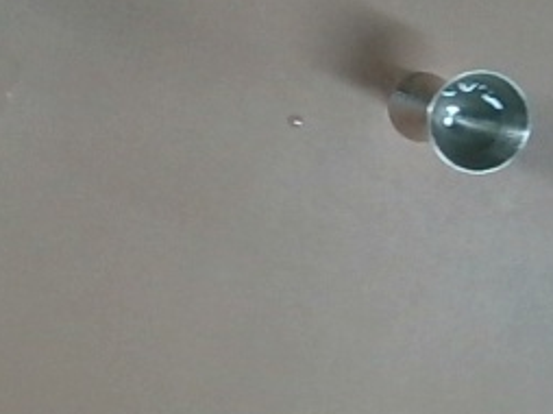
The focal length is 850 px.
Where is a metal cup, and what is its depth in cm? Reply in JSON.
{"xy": [471, 116], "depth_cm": 39.6}
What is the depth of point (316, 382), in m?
0.532
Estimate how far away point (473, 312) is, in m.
0.527
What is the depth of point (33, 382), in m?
0.531
